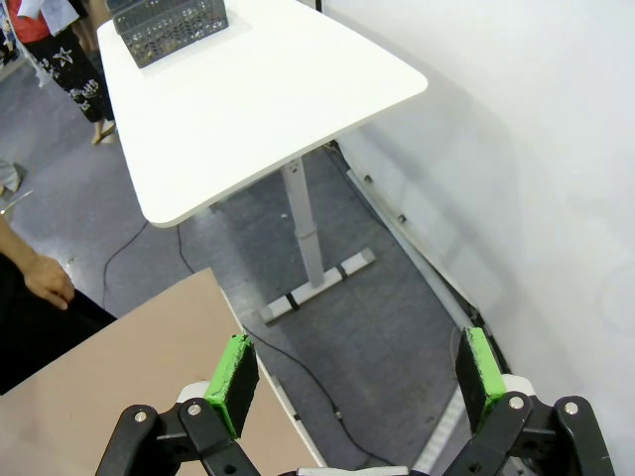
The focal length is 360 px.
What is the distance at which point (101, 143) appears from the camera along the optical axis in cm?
190.5

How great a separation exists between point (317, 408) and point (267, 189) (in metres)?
0.906

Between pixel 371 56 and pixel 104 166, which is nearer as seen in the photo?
pixel 371 56

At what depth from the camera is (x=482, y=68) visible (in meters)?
0.588

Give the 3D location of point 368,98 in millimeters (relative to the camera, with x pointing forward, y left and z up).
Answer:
(567, -77, 246)

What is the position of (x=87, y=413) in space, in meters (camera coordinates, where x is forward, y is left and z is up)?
(0.358, 0.302, -0.216)

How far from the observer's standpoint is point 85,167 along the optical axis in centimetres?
181.0

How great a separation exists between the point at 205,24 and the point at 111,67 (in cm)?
24.9

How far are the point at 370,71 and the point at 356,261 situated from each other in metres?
0.799

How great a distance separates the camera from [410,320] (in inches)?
48.01

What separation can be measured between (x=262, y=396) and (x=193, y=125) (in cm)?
43.2

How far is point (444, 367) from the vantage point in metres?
1.130

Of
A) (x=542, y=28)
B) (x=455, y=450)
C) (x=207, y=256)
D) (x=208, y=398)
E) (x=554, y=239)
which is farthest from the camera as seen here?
(x=207, y=256)

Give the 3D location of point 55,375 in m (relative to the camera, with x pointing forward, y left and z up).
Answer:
(0.381, 0.374, -0.182)

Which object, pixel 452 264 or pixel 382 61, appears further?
pixel 452 264

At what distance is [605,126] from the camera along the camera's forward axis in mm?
402

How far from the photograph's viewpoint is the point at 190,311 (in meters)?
0.432

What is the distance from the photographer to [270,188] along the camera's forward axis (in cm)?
152.4

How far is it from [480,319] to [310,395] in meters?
0.606

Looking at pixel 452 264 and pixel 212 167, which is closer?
pixel 212 167

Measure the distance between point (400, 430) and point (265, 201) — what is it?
102.7 centimetres

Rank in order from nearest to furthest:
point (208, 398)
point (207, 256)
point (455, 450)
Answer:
point (208, 398) → point (455, 450) → point (207, 256)

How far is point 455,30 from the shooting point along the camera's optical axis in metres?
0.589
